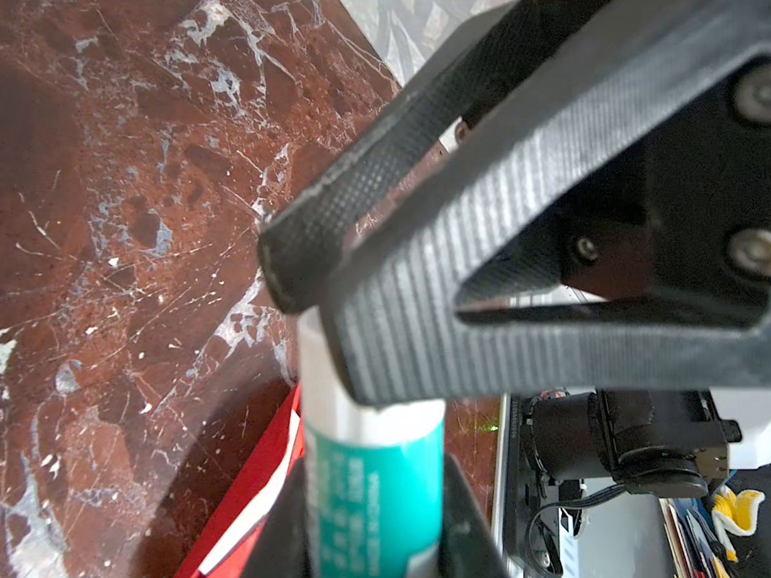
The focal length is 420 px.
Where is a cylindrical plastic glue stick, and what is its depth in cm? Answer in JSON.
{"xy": [369, 514], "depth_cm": 5.9}
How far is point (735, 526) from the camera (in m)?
0.587
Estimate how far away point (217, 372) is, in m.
0.208
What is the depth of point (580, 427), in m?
0.349
